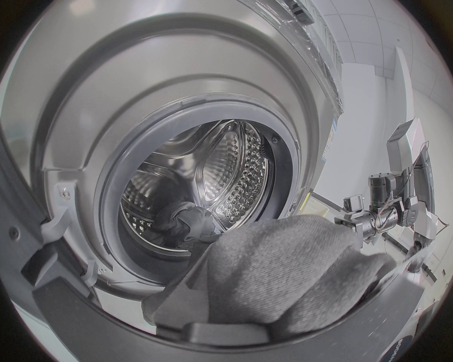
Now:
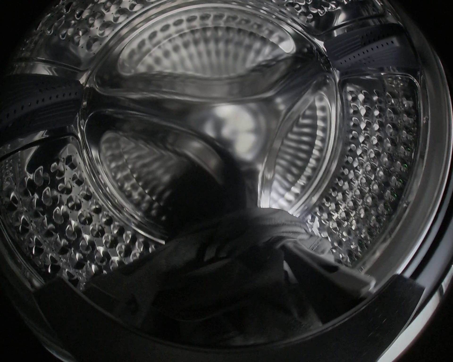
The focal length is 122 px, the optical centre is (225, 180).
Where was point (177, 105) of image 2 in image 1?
[158, 158]
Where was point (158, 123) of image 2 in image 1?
[151, 165]
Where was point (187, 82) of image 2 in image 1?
[161, 148]
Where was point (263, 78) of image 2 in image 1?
[192, 141]
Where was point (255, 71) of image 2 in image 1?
[188, 139]
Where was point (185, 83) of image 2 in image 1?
[160, 148]
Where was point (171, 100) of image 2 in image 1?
[155, 156]
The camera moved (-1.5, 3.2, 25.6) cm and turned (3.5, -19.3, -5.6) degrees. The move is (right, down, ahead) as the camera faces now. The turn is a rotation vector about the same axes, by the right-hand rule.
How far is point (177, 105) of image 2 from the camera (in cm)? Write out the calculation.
Same point in image 1: (158, 158)
Lens distortion: too large to triangulate
Depth ≈ 12.4 cm
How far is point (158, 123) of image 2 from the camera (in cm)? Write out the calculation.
Same point in image 1: (151, 165)
Lens distortion: too large to triangulate
Depth ≈ 13.1 cm
